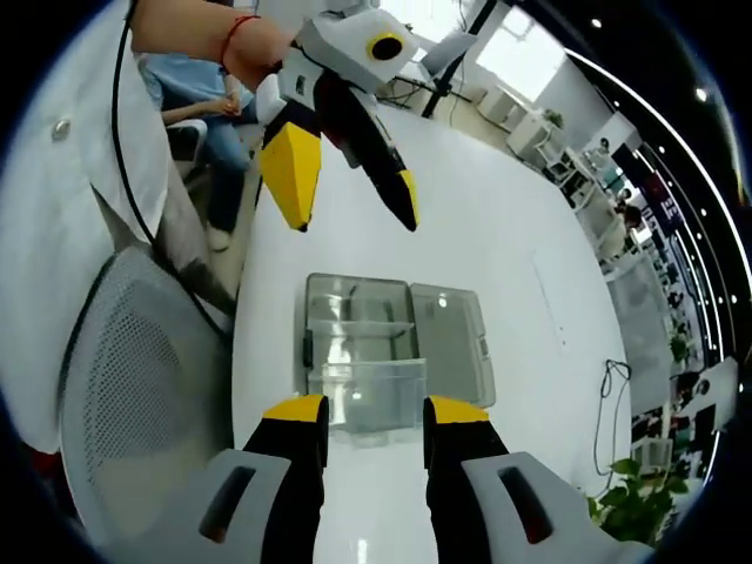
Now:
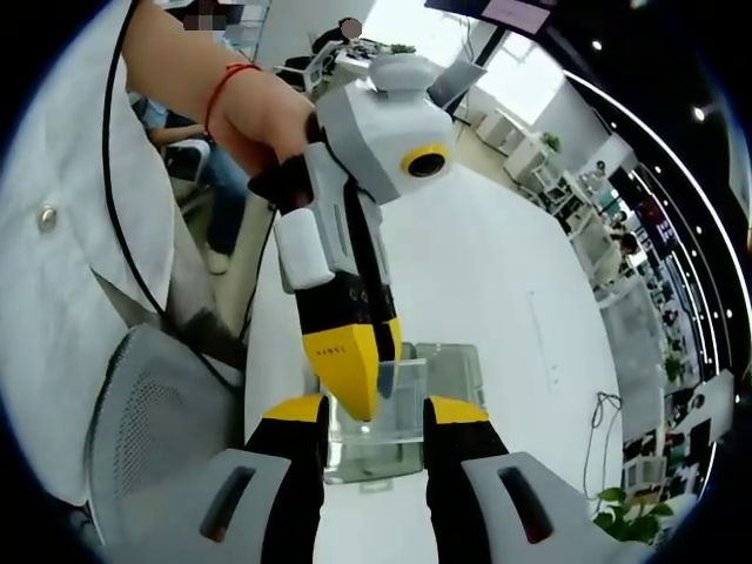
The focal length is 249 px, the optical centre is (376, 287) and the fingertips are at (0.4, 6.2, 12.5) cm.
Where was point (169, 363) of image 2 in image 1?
[154, 290]
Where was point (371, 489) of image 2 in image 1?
[368, 443]
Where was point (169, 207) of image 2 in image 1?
[164, 153]
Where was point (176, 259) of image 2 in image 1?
[169, 201]
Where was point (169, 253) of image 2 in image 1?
[162, 192]
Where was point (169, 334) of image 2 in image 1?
[158, 263]
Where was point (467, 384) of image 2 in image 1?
[468, 333]
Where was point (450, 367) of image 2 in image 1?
[450, 313]
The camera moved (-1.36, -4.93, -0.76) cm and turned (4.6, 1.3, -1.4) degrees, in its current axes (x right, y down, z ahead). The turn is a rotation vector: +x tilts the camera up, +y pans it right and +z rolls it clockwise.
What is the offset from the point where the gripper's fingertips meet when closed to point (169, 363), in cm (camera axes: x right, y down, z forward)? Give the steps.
Same point in image 1: (154, 290)
Lens distortion: too large to triangulate
Estimated depth ≈ 13.7 cm
Right of the camera ≈ -16.1 cm
Down from the camera ≈ 5.9 cm
From the fingertips = (right, down, depth) - fingertips = (-16.1, 5.9, 13.7) - (0.4, 6.2, 12.5) = (-16.5, -0.3, 1.2) cm
Between the fingers? no
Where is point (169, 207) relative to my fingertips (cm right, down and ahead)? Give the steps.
Same point in image 1: (164, 153)
Lens distortion: too large to triangulate
Estimated depth ≈ 16.6 cm
Right of the camera ≈ -19.7 cm
Down from the camera ≈ -7.6 cm
From the fingertips = (right, down, depth) - fingertips = (-19.7, -7.6, 16.6) - (0.4, 6.2, 12.5) = (-20.1, -13.8, 4.1) cm
Between the fingers? no
